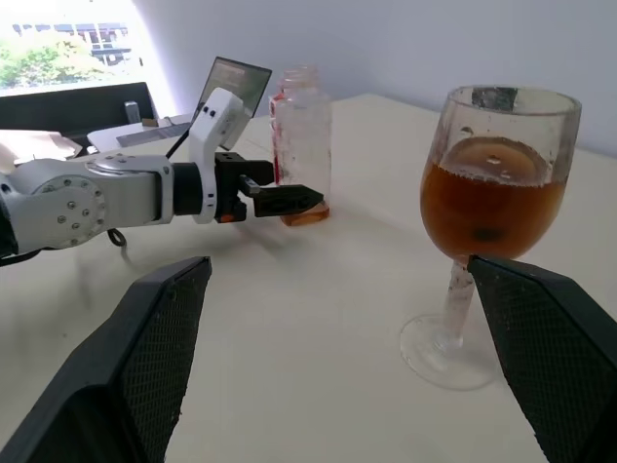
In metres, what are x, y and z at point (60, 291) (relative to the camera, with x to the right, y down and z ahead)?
(-0.233, 0.057, 0.356)

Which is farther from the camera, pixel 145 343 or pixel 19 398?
pixel 19 398

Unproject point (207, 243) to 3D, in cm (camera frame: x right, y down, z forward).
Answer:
(-11.0, 1.3, 41.8)

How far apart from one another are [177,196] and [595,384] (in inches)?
13.50

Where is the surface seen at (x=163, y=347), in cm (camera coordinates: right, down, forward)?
(-2.7, 2.1, 7.0)

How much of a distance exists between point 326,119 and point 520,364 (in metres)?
0.337

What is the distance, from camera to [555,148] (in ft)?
0.589

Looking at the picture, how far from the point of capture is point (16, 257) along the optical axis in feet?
0.979

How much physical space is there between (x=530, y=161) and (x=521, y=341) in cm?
13.0

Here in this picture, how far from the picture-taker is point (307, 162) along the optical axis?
0.393m

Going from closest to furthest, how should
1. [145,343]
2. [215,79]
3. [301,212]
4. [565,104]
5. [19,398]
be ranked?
[145,343] → [565,104] → [19,398] → [301,212] → [215,79]

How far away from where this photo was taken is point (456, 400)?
26.1cm

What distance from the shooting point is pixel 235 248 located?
0.411 m

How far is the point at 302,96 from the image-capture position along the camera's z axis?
361mm

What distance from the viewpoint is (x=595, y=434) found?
6.3 cm

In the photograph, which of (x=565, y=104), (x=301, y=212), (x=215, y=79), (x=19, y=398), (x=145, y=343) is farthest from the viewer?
(x=215, y=79)

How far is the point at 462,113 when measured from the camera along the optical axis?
0.189 meters

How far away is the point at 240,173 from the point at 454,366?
25.5cm

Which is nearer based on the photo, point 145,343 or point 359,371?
point 145,343

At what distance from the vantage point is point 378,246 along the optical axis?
1.356 ft

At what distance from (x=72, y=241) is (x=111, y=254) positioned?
9.9cm

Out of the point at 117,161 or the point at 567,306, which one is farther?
the point at 117,161

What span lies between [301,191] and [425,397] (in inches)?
8.59
